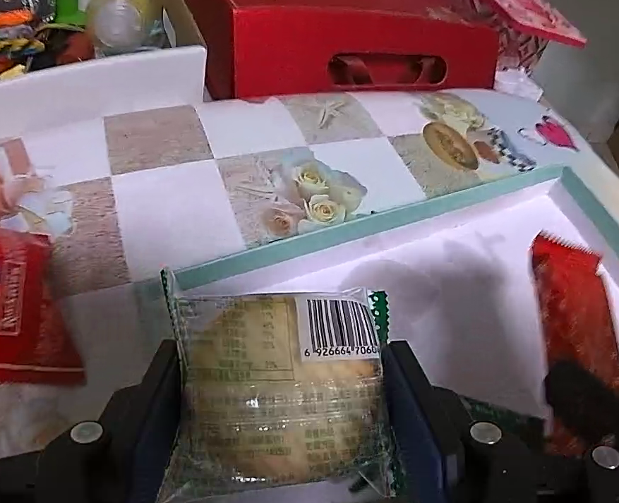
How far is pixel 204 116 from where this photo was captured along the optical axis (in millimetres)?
264

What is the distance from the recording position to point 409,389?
3.78 inches

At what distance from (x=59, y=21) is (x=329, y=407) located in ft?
1.625

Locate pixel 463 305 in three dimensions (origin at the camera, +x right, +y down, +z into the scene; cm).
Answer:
(8.3, 2.9, 22.1)

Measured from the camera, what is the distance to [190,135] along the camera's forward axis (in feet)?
0.824

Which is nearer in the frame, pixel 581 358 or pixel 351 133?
pixel 581 358

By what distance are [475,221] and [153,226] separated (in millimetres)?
189

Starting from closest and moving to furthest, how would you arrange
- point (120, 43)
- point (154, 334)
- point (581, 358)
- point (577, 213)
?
point (581, 358), point (154, 334), point (577, 213), point (120, 43)

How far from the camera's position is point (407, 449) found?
0.092 metres

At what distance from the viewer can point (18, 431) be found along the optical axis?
5.59 inches

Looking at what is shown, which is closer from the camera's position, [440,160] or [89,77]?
[89,77]

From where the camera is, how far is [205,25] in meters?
0.364

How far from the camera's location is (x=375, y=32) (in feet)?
1.219

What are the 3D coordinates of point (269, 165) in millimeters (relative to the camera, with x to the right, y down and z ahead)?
(-23, -51, 254)

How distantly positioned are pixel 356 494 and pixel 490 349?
0.101 meters

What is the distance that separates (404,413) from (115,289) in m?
0.151

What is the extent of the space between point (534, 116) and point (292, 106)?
255mm

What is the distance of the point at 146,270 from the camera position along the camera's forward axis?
7.91 inches

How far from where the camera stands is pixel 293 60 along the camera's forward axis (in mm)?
350

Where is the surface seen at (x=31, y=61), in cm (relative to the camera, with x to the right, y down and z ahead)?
(-26.5, -18.3, 32.5)

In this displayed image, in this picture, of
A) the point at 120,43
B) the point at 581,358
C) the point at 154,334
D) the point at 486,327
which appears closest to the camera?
the point at 581,358

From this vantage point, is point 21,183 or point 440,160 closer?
point 21,183

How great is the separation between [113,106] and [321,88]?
7.62 inches
